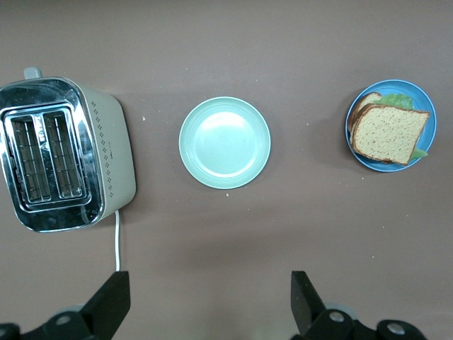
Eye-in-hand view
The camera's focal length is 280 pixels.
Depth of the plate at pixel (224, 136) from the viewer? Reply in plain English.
The plate at pixel (224, 136) sits about 24 inches away.
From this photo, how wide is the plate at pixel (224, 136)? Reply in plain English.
8 inches or so.
